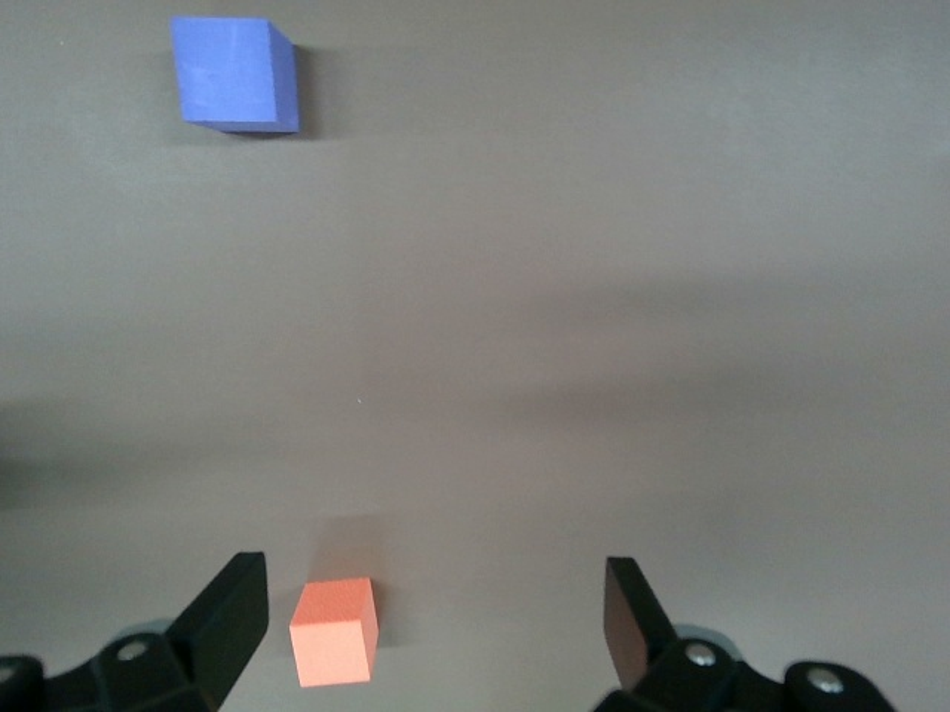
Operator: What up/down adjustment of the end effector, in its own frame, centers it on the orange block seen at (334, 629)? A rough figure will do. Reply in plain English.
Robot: Move the gripper 205 millimetres down.
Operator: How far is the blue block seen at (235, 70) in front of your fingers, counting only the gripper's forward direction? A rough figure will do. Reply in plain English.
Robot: Roughly 224 millimetres ahead of the tips.
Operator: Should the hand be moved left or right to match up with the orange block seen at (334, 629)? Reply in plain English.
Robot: For the orange block seen at (334, 629), it's left.
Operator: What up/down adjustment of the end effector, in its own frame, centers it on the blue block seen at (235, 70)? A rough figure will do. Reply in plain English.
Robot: The gripper should go 217 millimetres up.
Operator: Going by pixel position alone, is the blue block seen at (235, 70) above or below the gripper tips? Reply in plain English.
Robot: In the picture, the blue block seen at (235, 70) is above the gripper tips.
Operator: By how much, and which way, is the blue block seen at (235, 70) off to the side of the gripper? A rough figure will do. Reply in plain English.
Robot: Approximately 141 millimetres left.
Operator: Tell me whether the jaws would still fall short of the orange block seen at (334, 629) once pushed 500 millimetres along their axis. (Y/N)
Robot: N.
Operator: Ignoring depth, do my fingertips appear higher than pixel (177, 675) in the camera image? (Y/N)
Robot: Y.
